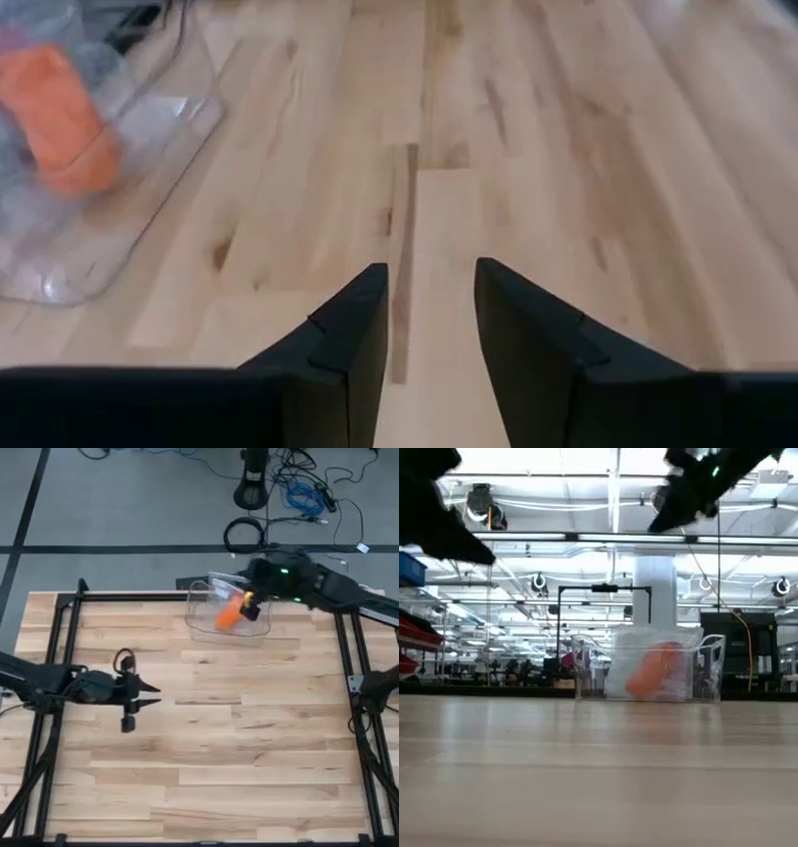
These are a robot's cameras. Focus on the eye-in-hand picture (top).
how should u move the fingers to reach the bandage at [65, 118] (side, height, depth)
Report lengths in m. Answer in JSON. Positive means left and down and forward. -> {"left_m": 0.269, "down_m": -0.003, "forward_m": 0.248}
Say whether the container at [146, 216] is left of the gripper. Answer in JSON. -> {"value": true}
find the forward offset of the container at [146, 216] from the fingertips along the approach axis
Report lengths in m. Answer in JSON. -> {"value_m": 0.231}
